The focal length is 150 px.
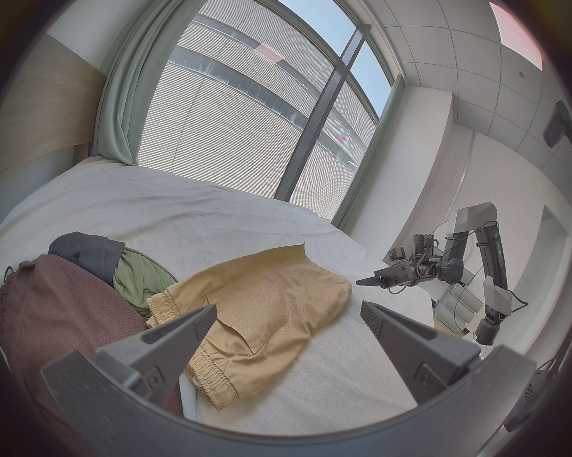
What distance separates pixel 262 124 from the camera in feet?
3.681

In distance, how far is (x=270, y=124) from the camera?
1.163 meters

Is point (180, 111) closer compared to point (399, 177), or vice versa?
point (180, 111)

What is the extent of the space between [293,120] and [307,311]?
60.50 inches

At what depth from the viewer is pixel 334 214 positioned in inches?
83.98

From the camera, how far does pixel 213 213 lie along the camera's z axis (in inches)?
22.65

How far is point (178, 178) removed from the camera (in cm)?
79.1

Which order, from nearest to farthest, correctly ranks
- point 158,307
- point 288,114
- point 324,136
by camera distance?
1. point 158,307
2. point 288,114
3. point 324,136

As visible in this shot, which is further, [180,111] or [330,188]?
[330,188]

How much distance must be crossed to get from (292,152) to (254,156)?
1.398 feet

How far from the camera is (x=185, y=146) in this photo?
0.868 metres

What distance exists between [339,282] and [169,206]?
24.78 inches

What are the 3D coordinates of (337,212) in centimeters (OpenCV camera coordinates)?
(73.1, -24.0, 210.4)

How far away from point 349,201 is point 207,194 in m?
1.828

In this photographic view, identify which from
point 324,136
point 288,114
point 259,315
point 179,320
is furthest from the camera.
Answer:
point 324,136

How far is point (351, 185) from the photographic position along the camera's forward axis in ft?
6.446

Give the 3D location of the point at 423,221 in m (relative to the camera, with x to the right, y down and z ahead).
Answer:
(2.083, -0.118, 1.846)

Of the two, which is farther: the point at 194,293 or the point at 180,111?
the point at 180,111

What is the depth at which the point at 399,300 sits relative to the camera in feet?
1.802

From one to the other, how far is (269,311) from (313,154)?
61.94 inches

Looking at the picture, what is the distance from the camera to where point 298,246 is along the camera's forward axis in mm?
521

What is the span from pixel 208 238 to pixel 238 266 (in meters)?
0.194

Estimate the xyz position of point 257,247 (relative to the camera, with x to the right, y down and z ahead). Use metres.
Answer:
(-0.093, 0.059, 0.501)
